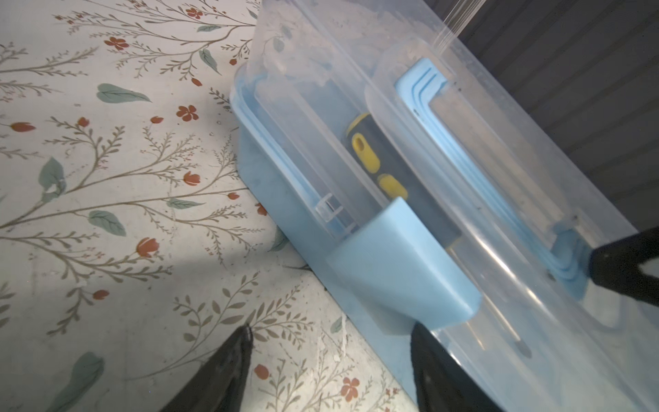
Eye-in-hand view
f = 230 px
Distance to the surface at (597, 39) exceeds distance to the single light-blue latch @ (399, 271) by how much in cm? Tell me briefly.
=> 33.5 centimetres more distance.
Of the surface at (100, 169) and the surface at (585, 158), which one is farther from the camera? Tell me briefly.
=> My answer is the surface at (585, 158).
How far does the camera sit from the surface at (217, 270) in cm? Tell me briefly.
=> I'd estimate 15.7 centimetres.
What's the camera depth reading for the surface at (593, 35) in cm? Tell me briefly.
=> I'd say 42.9 centimetres.
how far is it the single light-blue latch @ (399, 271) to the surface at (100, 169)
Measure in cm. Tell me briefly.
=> Estimated: 19.7 centimetres.
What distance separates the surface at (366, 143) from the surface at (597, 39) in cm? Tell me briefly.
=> Roughly 63.3 centimetres.
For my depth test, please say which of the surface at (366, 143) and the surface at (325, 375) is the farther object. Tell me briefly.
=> the surface at (325, 375)
